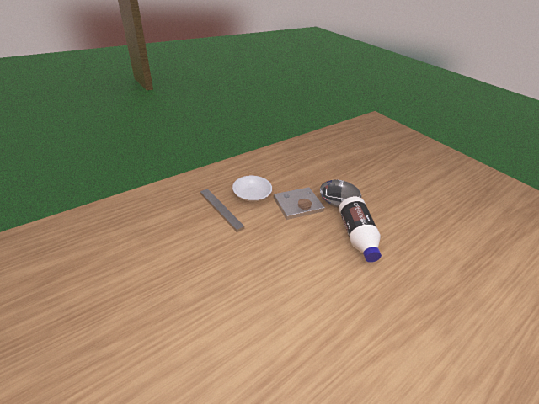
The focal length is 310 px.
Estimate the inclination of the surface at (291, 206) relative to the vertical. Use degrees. 90°
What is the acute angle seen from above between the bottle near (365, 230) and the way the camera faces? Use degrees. 8°
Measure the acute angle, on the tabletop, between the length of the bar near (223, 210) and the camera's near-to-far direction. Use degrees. 42°
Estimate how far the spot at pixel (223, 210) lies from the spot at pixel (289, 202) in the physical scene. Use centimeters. 14.9 cm
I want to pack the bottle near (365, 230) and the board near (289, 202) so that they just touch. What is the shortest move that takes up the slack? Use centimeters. 3.2 cm
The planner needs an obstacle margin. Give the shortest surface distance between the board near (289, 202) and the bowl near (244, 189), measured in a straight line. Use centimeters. 0.9 cm
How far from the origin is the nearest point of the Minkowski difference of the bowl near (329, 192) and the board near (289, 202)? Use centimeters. 0.9 cm
